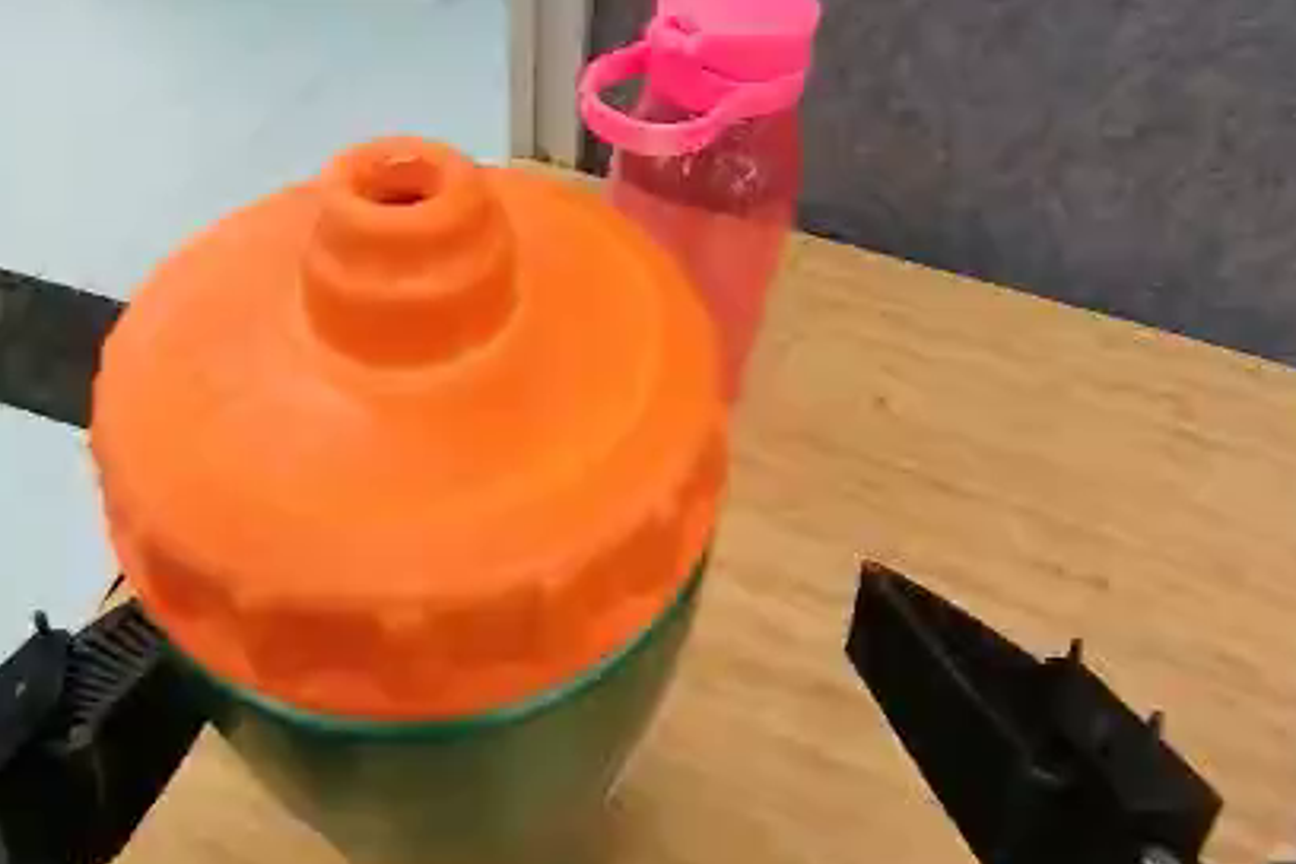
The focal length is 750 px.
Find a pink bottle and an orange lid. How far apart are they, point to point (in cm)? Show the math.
Pink bottle: pixel (703, 173), depth ≈ 23.1 cm
Orange lid: pixel (408, 405), depth ≈ 12.4 cm
Difference in the image plane ≈ 9.9 cm
Depth difference = 23.1 - 12.4 = 10.7 cm
Total distance = √(difference in the image plane² + depth difference²) = √(9.9² + 10.7²) = 14.6 cm
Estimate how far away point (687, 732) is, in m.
0.252
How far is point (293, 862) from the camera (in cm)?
22.4
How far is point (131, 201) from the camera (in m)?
1.599
